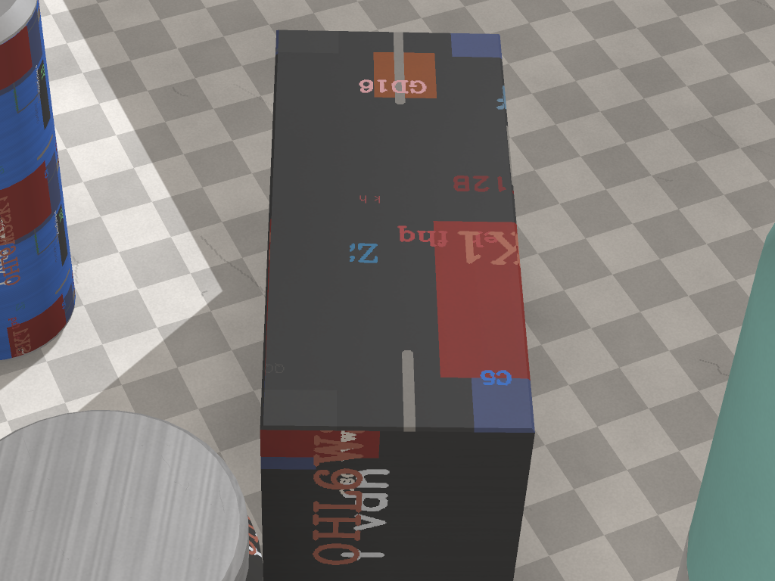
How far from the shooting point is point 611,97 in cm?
70.8

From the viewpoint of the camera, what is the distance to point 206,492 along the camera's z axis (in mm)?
449

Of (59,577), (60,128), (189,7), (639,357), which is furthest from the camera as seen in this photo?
(189,7)

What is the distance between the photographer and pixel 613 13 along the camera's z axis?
0.743m

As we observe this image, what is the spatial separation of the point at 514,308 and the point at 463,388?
3.2cm

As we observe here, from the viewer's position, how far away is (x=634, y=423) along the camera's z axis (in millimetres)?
599

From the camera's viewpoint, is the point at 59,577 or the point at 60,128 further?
the point at 60,128

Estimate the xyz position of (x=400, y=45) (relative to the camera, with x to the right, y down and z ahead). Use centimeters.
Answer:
(0.4, -7.5, 57.5)

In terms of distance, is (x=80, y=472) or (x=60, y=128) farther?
(x=60, y=128)

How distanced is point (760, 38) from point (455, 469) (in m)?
0.318

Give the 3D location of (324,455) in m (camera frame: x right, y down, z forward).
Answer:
(-0.016, 0.042, 0.479)

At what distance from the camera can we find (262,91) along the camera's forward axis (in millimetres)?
703

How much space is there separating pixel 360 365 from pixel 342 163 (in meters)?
0.077

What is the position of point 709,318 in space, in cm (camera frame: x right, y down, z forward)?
(10.8, 0.9, 63.2)

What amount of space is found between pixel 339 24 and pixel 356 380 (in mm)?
281

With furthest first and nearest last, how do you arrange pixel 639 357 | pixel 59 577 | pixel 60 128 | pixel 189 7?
pixel 189 7, pixel 60 128, pixel 639 357, pixel 59 577

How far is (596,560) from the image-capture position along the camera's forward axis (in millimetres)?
562

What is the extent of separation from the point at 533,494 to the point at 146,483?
165 mm

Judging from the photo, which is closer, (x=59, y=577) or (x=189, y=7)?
(x=59, y=577)

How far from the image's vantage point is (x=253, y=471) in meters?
0.580

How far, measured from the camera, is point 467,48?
0.576 meters

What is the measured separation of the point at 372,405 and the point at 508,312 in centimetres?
4.9

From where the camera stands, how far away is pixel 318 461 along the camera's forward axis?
48.1 centimetres
